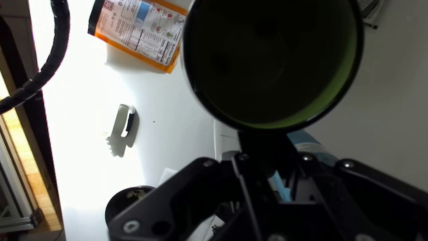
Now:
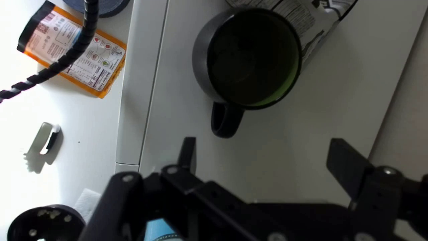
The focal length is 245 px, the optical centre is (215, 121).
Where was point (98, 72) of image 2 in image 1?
[163, 45]
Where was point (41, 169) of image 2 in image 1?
[124, 152]
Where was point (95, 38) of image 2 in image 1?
[157, 9]
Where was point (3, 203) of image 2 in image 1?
[95, 188]
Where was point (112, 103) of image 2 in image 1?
[179, 76]
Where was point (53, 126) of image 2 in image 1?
[129, 107]
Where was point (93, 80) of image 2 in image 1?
[160, 54]
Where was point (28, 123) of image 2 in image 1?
[106, 107]
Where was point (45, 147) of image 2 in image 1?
[125, 129]
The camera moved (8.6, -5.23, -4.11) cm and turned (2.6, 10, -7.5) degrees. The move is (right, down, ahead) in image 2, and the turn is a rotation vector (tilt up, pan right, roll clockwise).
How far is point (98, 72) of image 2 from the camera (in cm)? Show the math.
Match in image 1: (163, 45)
Lens distortion: small
Without the rotation = (163, 45) rotated by (-2.6, -10, 7.5) degrees = (128, 44)
Disparity in x = 128 − 98 = 30 px
Pixels from centre = 128 − 215 = -87 px
Depth = (focal length × move right − pixels from centre × move ahead) / disparity = (245 × 8.6 − (-87) × (-4.11)) / 30 = (2107 − 357.57) / 30 = 1749.43 / 30 = 58.3 cm
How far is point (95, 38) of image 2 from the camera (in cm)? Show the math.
Match in image 1: (157, 9)
Lens distortion: small
Without the rotation = (157, 9) rotated by (-2.6, -10, 7.5) degrees = (127, 7)
Disparity in x = 127 − 95 = 32 px
Pixels from centre = 127 − 215 = -88 px
Depth = (focal length × move right − pixels from centre × move ahead) / disparity = (245 × 8.6 − (-88) × (-4.11)) / 32 = (2107 − 361.68) / 32 = 1745.32 / 32 = 54.5 cm
